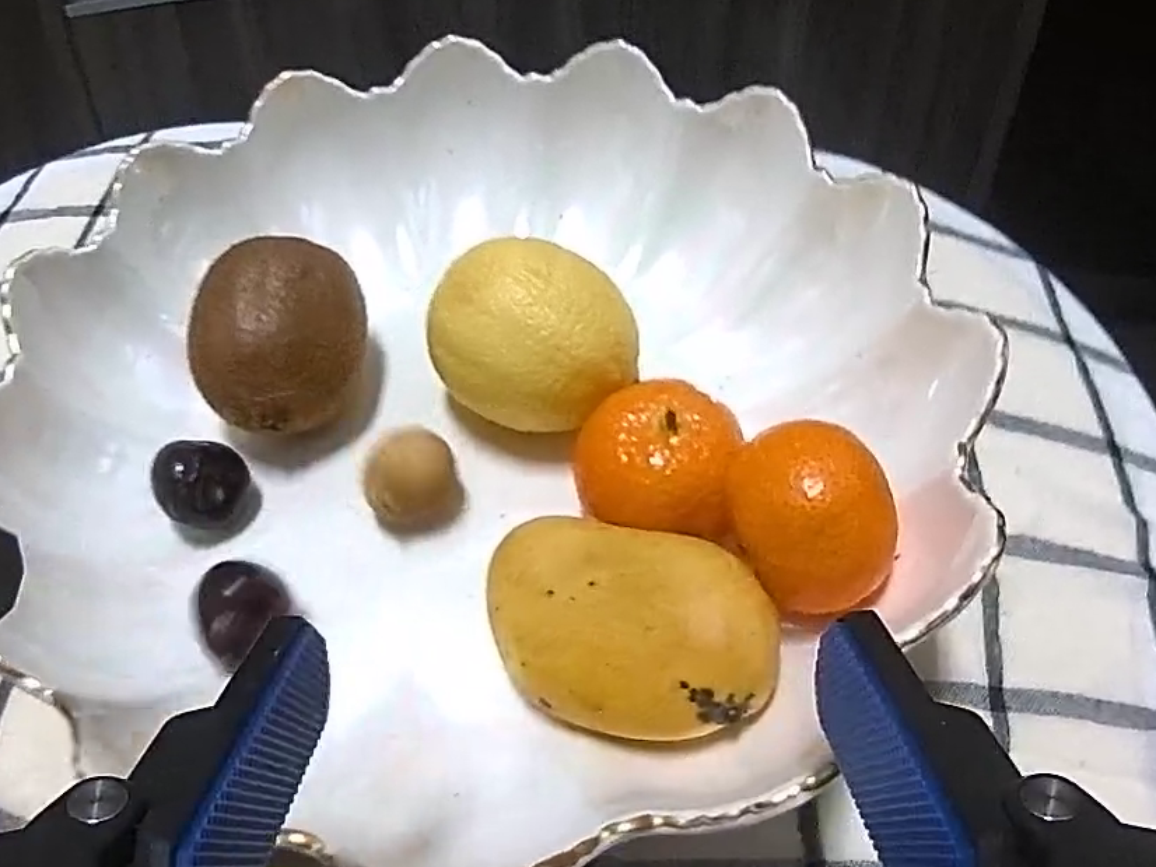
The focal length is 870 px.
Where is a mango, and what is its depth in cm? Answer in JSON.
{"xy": [629, 628], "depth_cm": 17.8}
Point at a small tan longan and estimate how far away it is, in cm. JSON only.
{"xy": [409, 473], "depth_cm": 22.0}
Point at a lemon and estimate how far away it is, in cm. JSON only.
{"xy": [533, 333], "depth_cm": 22.9}
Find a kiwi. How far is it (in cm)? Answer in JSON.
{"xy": [276, 336], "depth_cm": 23.3}
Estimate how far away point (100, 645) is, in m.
0.188
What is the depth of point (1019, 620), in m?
0.225
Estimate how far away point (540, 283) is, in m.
0.232
